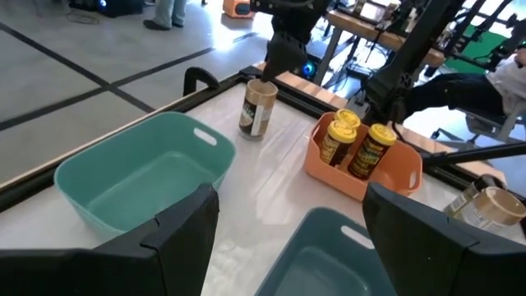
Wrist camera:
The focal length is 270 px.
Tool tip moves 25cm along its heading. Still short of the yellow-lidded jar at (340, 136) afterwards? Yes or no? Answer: Yes.
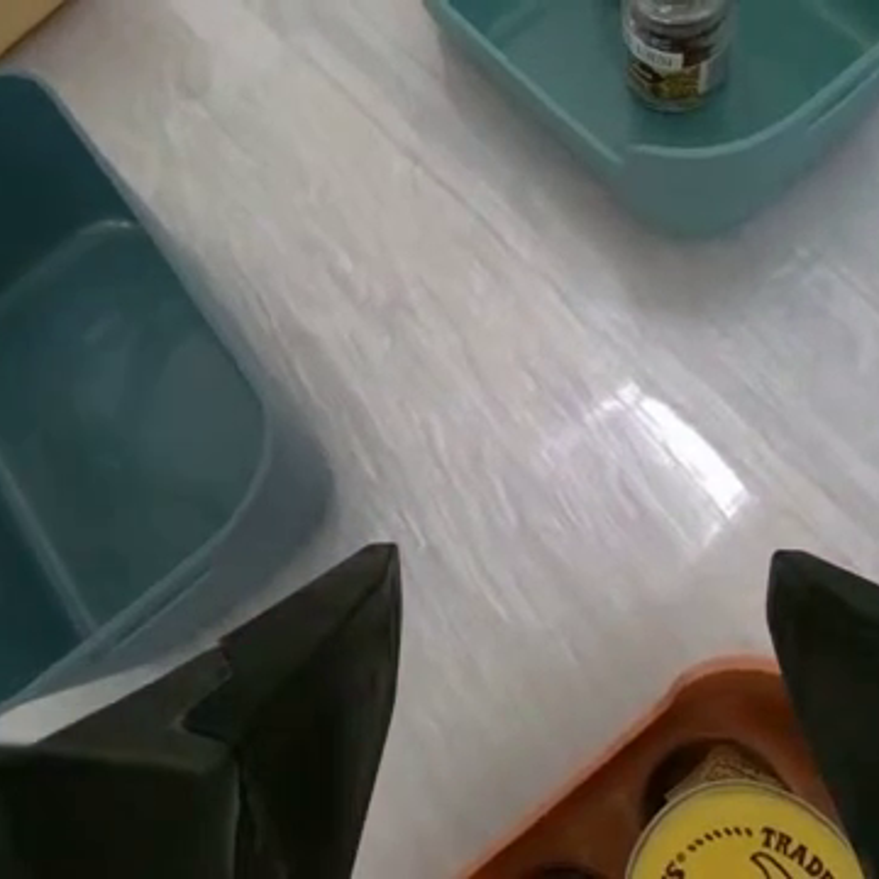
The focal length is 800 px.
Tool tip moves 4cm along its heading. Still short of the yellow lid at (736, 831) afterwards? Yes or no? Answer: No.
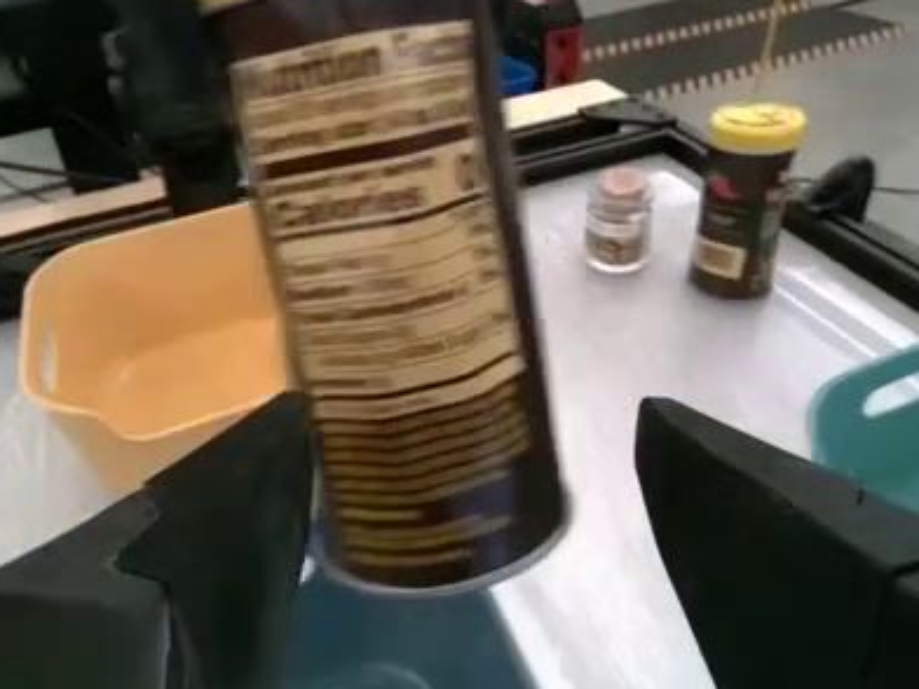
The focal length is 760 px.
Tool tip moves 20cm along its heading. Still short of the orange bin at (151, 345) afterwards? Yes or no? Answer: Yes.
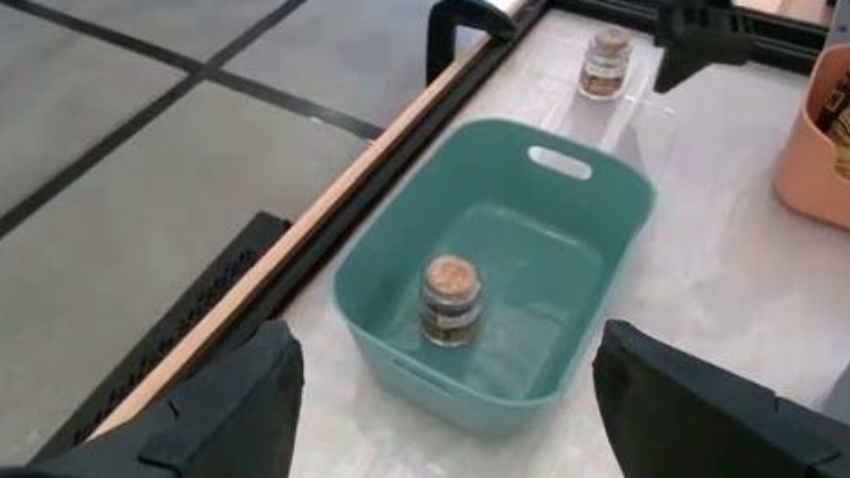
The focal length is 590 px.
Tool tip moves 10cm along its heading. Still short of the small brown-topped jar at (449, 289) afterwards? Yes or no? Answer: Yes.
